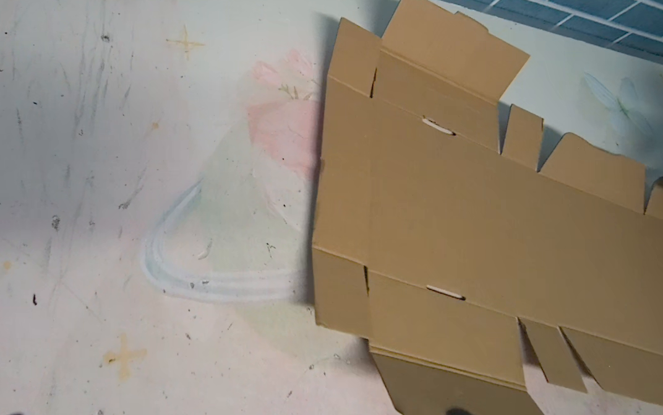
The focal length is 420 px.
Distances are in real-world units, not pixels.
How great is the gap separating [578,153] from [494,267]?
178 millimetres

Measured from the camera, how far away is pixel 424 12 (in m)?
0.403

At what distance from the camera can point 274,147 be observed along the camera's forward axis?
1.064 feet

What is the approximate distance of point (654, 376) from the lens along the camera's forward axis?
457mm

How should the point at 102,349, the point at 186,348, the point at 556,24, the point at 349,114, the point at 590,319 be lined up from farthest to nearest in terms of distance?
1. the point at 556,24
2. the point at 590,319
3. the point at 349,114
4. the point at 186,348
5. the point at 102,349

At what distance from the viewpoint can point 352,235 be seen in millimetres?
331

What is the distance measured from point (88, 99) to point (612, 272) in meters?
0.506

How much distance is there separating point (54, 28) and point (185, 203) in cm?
15.1

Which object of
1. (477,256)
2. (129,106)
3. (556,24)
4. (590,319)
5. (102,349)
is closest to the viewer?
(102,349)

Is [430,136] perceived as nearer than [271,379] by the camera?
No

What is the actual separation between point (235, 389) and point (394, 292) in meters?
0.141

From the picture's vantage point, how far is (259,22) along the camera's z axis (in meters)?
0.355

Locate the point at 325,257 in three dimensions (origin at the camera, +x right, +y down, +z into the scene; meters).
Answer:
(-0.008, 0.034, 0.312)

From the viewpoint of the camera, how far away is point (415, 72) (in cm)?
43.0

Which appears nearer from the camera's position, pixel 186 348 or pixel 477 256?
pixel 186 348

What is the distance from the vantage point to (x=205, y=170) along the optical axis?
286mm

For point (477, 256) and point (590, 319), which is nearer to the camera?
point (477, 256)

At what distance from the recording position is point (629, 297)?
0.488 meters

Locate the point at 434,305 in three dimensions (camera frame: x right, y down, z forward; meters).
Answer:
(0.074, 0.071, 0.356)

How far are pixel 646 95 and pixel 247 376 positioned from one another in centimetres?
66.4

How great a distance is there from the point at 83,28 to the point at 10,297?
0.181 m

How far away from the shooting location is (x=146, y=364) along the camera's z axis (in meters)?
0.230

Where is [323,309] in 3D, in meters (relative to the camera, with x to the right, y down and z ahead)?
(-0.008, 0.065, 0.293)
